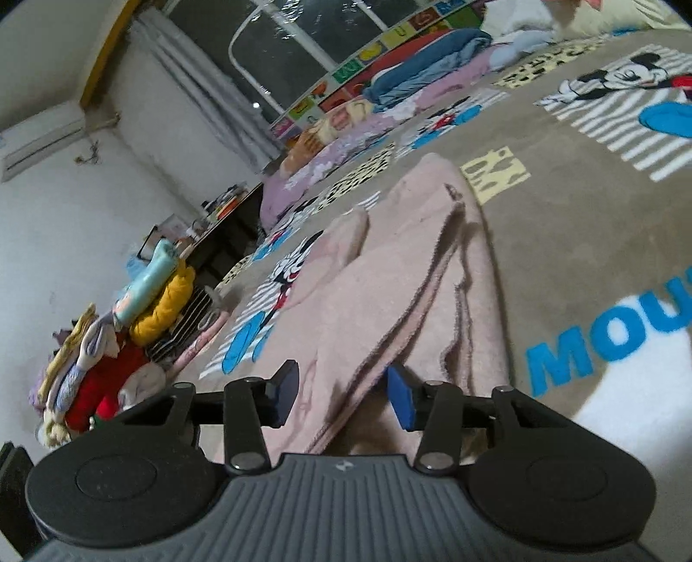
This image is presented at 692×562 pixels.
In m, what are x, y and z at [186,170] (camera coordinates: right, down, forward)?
(-1.144, -0.877, 2.026)

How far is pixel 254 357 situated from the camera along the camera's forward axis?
36.9 cm

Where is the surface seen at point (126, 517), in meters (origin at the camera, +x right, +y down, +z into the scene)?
(-0.036, 0.037, 0.034)

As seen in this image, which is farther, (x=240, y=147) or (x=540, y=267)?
(x=240, y=147)

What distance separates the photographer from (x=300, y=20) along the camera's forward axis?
50.93 inches

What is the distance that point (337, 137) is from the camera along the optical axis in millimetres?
1305

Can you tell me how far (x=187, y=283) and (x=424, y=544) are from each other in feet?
2.116

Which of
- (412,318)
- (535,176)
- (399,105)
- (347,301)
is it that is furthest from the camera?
(399,105)

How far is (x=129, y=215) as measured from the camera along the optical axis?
181.0 centimetres

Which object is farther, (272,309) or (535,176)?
(272,309)

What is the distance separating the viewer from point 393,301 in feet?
0.589

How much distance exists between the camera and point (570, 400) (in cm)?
10.5

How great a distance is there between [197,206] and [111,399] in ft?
6.839

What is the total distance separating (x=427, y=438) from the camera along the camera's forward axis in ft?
0.216

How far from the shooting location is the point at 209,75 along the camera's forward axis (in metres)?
1.495

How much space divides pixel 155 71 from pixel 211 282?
161.0 cm

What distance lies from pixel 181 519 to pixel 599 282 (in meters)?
0.190

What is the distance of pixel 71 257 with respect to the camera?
1406 mm

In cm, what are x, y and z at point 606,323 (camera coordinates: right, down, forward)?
(12.3, 1.5, 11.3)

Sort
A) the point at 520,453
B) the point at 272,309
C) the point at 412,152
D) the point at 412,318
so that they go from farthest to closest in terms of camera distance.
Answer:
the point at 412,152 > the point at 272,309 > the point at 412,318 > the point at 520,453

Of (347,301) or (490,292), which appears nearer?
(490,292)

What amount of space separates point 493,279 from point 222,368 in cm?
36.9

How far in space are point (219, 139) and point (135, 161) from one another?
89.3cm
